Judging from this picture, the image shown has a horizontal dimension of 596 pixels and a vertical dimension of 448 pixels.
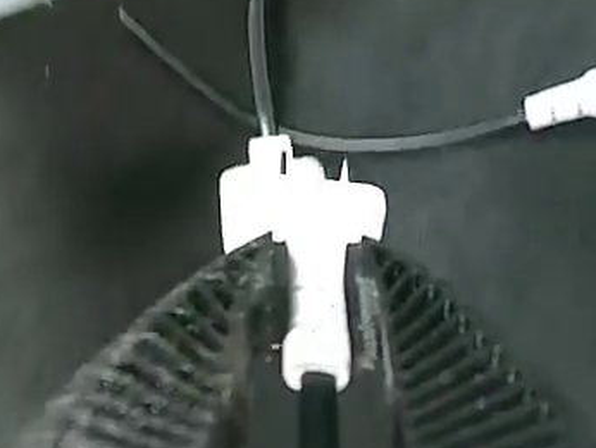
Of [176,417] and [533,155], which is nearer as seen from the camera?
[176,417]

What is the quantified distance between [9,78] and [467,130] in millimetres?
136

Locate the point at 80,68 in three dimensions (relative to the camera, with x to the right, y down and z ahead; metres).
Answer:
(-0.064, -0.046, 0.235)

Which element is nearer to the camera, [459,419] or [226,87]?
[459,419]

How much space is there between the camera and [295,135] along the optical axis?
0.227 meters

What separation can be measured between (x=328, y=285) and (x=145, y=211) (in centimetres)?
11.5

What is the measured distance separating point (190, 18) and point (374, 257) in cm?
12.5

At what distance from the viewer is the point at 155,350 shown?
0.346 feet

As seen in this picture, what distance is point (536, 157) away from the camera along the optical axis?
0.725ft

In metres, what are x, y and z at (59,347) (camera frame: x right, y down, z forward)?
(-0.071, 0.037, 0.249)

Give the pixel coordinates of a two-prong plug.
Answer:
(300, 204)

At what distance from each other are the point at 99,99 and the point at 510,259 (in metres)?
0.130

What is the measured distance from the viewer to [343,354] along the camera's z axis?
0.426 feet

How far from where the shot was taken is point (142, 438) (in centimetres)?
9.2

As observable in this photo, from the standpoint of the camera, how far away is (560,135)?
0.219 metres

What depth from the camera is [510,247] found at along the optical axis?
0.741 ft

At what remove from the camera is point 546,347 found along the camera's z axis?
0.751 ft
